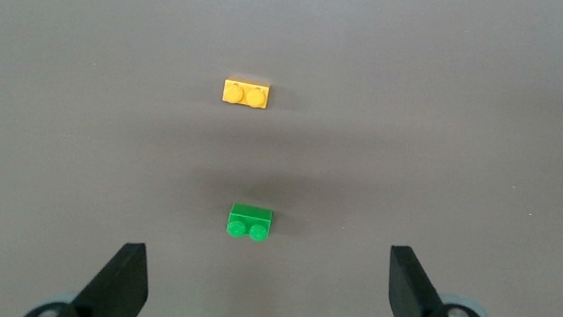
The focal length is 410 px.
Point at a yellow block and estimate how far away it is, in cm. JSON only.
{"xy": [252, 94], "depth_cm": 57.6}
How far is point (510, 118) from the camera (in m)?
0.629
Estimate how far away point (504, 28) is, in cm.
60.5
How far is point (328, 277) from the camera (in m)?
0.673
